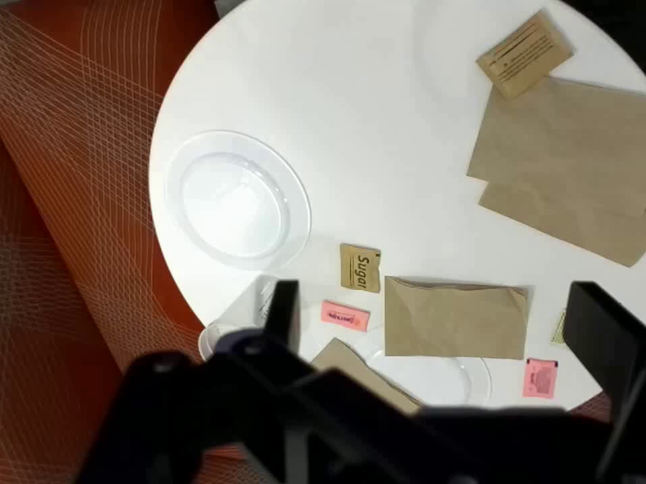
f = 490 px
**Question:** What is the distance between the camera and the cup located at <243, 306>? Roughly is fine.
**Answer:** 24 inches.

**Question:** How far into the scene is pixel <29, 463>, counting from the camera? Roughly is fine.
**Answer:** 47 inches.

**Question:** What distance is pixel <524, 92> from the camera at? Roughly is fine.
**Answer:** 17 inches.

**Question:** Do you think pixel <48, 82> or pixel <498, 318> is closer to the camera?
**Answer:** Pixel <498, 318>.

**Question:** Where along the depth axis is pixel <202, 147>, counting from the camera? Roughly is fine.
**Answer:** 22 inches.

**Question:** Let me know the depth of pixel <346, 259>. Roughly is fine.
**Answer:** 23 inches.

**Question:** Estimate the camera's range to pixel <634, 242>. Roughly is fine.
**Answer:** 19 inches.

**Question:** Straight-line distance, the cup located at <243, 306> to pixel <346, 259>? Roughly is fine.
**Answer:** 6 inches.

